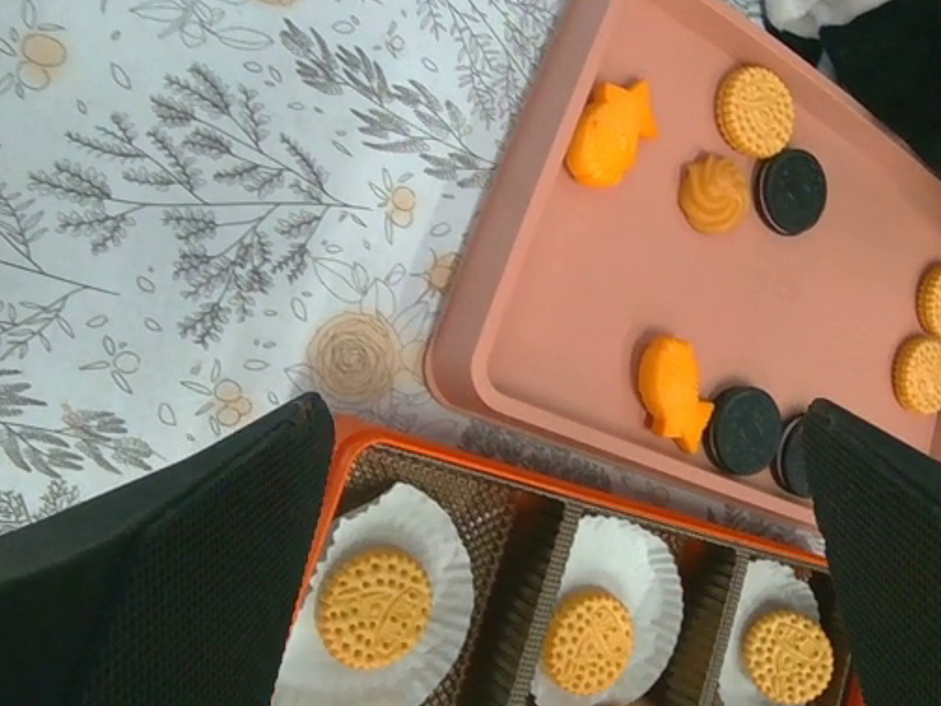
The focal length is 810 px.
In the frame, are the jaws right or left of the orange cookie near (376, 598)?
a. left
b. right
b
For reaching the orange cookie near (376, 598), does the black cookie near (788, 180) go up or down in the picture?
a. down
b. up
a
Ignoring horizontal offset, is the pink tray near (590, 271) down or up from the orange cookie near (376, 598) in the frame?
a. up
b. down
a
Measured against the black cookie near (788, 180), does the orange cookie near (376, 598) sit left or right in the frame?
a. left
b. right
a
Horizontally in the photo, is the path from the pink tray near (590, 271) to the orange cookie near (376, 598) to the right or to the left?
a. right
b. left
b
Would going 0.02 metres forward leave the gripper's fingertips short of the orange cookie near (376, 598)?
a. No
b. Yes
b
